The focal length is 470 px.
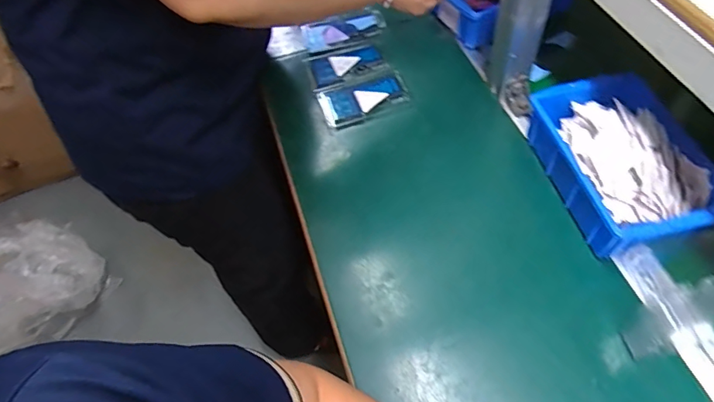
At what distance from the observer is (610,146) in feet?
1.566

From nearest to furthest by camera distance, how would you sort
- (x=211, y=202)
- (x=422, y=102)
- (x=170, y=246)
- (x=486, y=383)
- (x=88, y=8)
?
(x=486, y=383), (x=88, y=8), (x=422, y=102), (x=211, y=202), (x=170, y=246)

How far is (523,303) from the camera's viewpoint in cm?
49.0

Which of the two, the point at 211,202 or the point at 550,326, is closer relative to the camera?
the point at 550,326

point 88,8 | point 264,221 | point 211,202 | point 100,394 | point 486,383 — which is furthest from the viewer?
point 264,221

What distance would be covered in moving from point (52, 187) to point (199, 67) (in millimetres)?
1310

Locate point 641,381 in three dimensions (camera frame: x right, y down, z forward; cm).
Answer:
(25.8, 16.3, 42.6)

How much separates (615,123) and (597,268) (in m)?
0.155

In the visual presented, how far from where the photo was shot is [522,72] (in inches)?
23.64

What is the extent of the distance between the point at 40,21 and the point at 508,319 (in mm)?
566

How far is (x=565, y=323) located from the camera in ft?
1.541

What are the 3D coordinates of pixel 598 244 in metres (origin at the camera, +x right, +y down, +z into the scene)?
(0.252, 0.045, 0.490)

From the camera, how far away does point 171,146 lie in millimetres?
610

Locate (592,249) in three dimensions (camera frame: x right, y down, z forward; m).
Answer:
(0.251, 0.052, 0.500)

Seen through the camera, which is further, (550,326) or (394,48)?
(394,48)

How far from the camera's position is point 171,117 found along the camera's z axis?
0.593 meters

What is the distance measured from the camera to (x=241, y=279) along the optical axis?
3.022 ft

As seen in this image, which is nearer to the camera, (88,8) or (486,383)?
(486,383)

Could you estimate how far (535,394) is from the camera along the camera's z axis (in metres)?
0.436

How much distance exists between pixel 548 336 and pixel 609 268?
0.324 ft

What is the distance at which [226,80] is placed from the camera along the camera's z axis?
63.6 centimetres

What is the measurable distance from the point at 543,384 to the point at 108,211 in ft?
4.200

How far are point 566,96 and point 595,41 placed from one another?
261 millimetres
